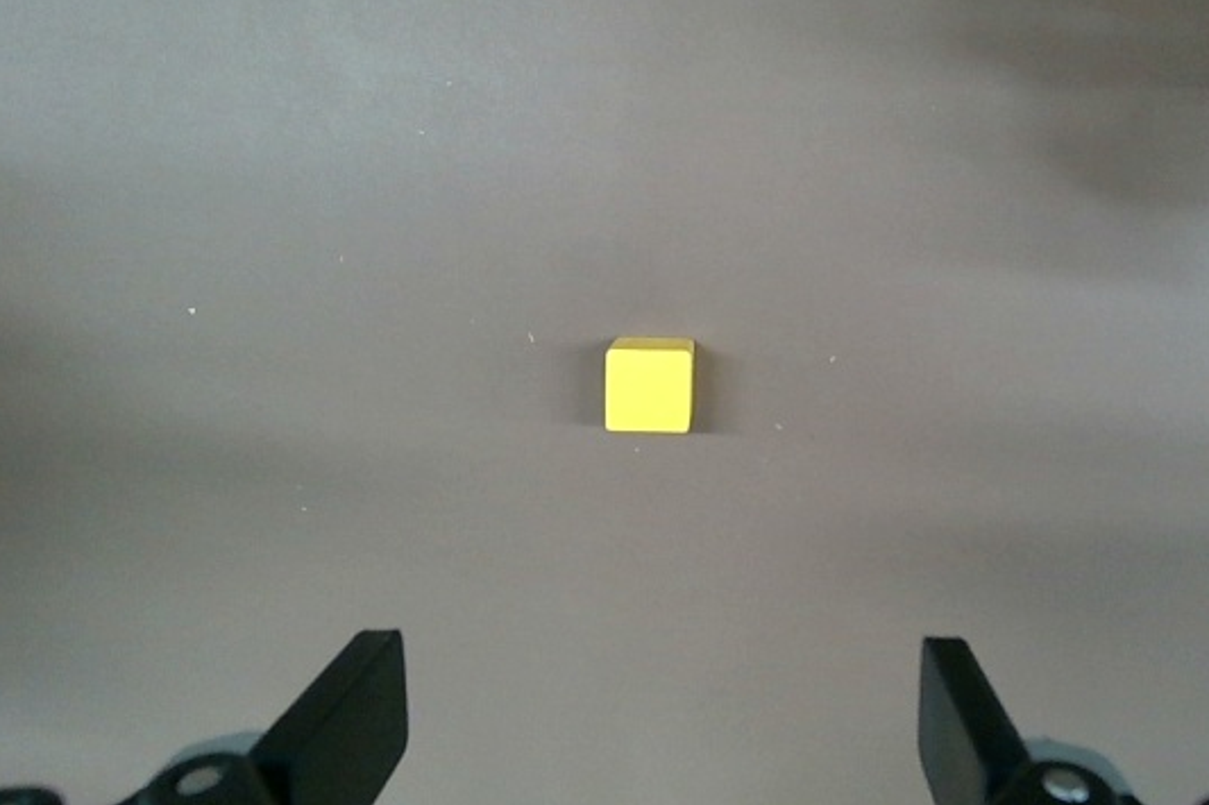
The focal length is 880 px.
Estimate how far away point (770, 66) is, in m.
0.535
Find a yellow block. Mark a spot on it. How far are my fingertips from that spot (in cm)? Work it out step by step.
Where the fingertips would meet: pixel (671, 658), depth ≈ 16.4 cm
Yellow block: pixel (649, 370), depth ≈ 51.7 cm
Forward = object depth - fingertip depth = 51.7 - 16.4 = 35.3 cm
Right of the fingertips ≈ -3.6 cm
Down from the fingertips ≈ -4.1 cm
Distance = √(forward² + right² + down²) = √(35.3² + (-3.6)² + (-4.1)²) = 35.7 cm
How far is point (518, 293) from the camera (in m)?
0.559
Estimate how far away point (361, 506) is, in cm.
58.3
